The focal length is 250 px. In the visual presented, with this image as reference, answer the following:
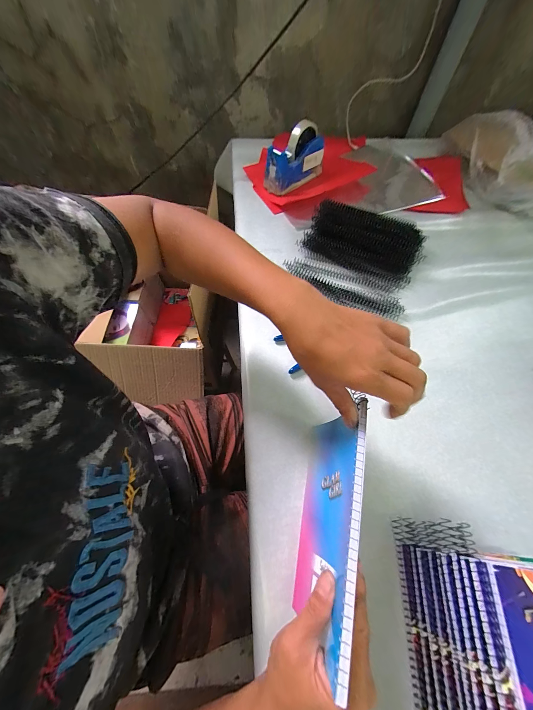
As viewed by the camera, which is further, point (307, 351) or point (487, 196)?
point (487, 196)

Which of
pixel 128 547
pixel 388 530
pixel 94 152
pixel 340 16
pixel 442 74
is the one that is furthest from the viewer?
pixel 94 152

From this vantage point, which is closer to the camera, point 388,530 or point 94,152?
point 388,530

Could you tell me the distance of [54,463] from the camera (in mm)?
182

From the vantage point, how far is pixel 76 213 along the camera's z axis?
196mm

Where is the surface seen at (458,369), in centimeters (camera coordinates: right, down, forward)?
(31.8, 2.4, 42.2)

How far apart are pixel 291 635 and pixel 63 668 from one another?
0.506 ft

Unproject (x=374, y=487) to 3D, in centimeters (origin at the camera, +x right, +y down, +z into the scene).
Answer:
(14.2, 17.4, 33.4)

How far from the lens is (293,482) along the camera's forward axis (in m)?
0.33

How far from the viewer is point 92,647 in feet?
0.61

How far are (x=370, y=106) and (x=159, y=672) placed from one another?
1.33 meters

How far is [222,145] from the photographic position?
80.8 cm

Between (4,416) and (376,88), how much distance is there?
1109 millimetres

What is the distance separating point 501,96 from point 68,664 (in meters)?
1.45

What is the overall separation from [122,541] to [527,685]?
12.63 inches

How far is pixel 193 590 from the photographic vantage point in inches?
13.46

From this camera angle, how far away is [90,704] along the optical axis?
182mm

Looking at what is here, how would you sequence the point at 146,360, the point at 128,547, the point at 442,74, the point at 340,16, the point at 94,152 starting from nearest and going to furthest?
the point at 128,547
the point at 146,360
the point at 340,16
the point at 442,74
the point at 94,152

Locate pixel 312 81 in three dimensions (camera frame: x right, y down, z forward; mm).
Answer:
(136, -809, 753)

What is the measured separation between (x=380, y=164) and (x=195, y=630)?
1193mm

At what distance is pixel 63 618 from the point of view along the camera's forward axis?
0.553 ft

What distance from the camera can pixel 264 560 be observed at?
29.4 cm

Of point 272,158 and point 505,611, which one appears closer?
point 505,611
